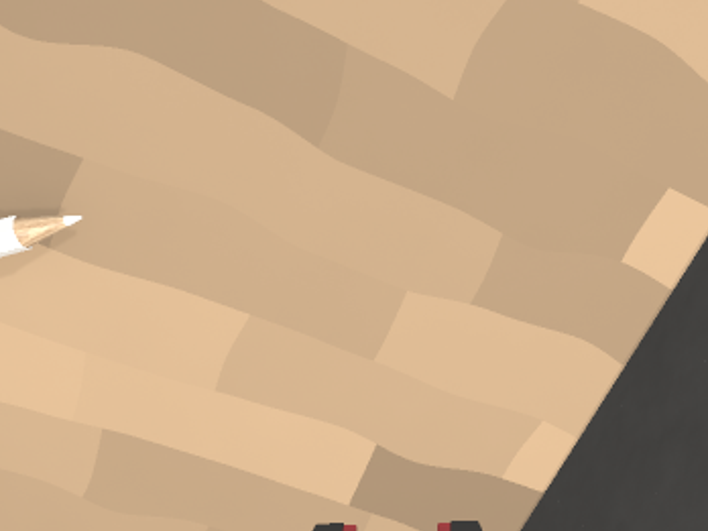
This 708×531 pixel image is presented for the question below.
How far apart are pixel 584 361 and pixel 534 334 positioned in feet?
0.06

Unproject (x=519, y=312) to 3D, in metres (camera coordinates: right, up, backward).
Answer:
(0.044, -0.012, -0.217)

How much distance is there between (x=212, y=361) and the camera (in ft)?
0.75

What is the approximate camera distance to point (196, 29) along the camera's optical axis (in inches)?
7.57

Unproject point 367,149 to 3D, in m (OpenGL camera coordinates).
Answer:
(0.004, 0.027, -0.201)

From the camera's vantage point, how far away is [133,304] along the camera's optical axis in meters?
0.22

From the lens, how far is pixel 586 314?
0.22 metres

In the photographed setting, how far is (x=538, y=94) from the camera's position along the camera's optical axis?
0.635ft

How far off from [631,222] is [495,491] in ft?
0.30

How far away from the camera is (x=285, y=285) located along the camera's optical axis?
217 mm

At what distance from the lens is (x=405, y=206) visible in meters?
0.21

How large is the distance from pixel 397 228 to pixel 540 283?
0.04 meters

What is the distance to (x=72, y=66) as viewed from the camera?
7.76 inches

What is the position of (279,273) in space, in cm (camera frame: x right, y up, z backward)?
(-1.8, -0.2, -21.6)

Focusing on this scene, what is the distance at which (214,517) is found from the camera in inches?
9.85
